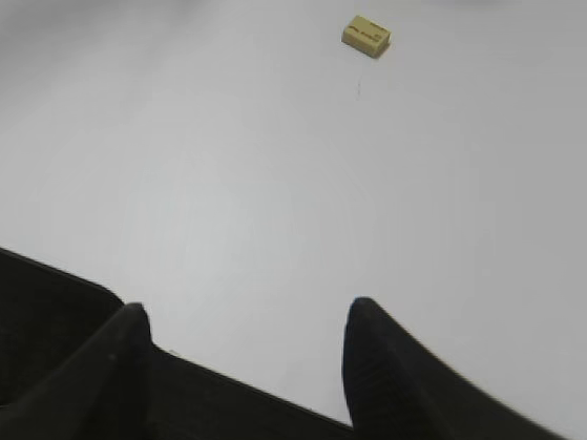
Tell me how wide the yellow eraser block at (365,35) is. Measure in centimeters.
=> 2.4 centimeters.
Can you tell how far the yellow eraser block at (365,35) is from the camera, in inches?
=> 15.6 inches.
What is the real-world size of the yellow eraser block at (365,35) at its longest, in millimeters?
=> 35 millimeters.
